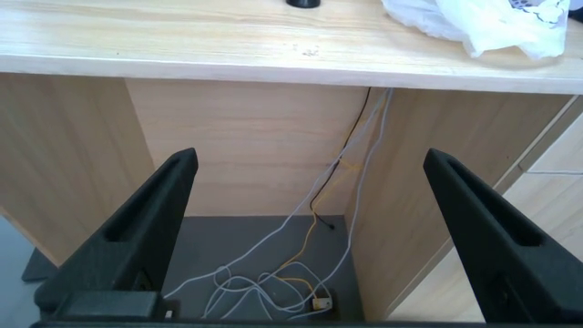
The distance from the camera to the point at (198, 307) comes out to 1057 millimetres.
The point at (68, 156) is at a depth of 603 millimetres.
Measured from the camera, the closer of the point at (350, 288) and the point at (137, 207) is the point at (137, 207).
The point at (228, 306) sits 1066 millimetres from the camera.
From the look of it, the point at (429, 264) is 680 millimetres from the camera.
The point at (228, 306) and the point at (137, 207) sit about 1096 millimetres from each other.
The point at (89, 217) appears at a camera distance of 691 millimetres.
